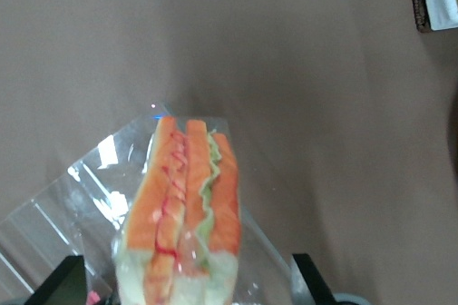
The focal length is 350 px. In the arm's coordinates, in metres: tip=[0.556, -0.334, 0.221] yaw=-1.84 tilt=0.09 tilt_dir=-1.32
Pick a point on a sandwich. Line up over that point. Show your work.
Sandwich: at (180, 236)
Spot straight below the gripper: (191, 257)
Offset right in the picture ~ -0.003 m
Offset up in the picture ~ 0.016 m
Picture right, in the arm's axes = (cos(yaw), sin(yaw)) = (cos(-1.84), sin(-1.84)) = (-0.266, -0.964)
Picture up, in the arm's axes = (-sin(yaw), cos(yaw)) = (0.964, -0.266)
Move = offset right * picture right + offset up * picture up = -0.003 * (-0.266, -0.964) + 0.016 * (0.964, -0.266) = (0.016, -0.001) m
Target = tip + move = (0.556, -0.334) + (0.016, -0.001) = (0.572, -0.335) m
Distance to move = sqrt(0.016**2 + (-0.001)**2) = 0.016 m
Already lined up (within 0.02 m)? 0.016 < 0.02, so yes
